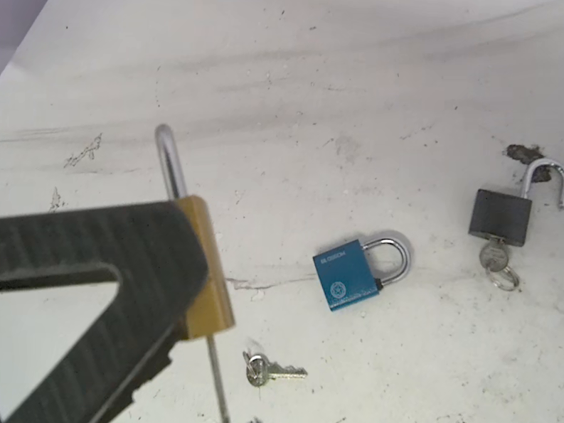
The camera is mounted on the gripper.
<question>Spin the picture a full turn in its own plane. Which side of the thin steel key at pixel (261, 368) is the blue padlock at pixel (350, 282) on then, left or right?</question>
<answer>Right.</answer>
<question>If the black padlock at pixel (498, 211) were pushed toward the left edge of the photo, would it get horizontally farther from the thin steel key at pixel (261, 368)?</question>
<answer>No.</answer>
<question>If the black padlock at pixel (498, 211) were pushed straight away from the blue padlock at pixel (350, 282), which way would it move from the camera's view, right or left?</question>
<answer>Right.</answer>
<question>Viewing this photo on a small screen that starts at the top and scrolls down, which of the black padlock at pixel (498, 211) or the thin steel key at pixel (261, 368) comes into view last?</question>
<answer>The thin steel key.</answer>
